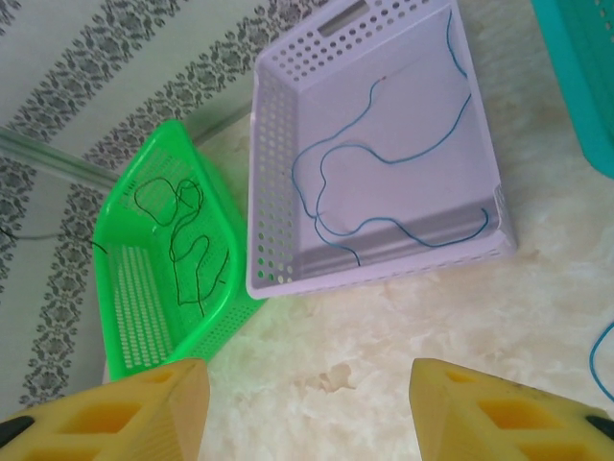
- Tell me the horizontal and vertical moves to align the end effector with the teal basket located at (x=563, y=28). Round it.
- 17 centimetres right / 9 centimetres up
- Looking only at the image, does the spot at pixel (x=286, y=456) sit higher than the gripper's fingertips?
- no
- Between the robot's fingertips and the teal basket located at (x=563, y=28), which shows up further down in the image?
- the robot's fingertips
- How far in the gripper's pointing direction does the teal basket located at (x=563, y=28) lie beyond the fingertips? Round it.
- 21 centimetres
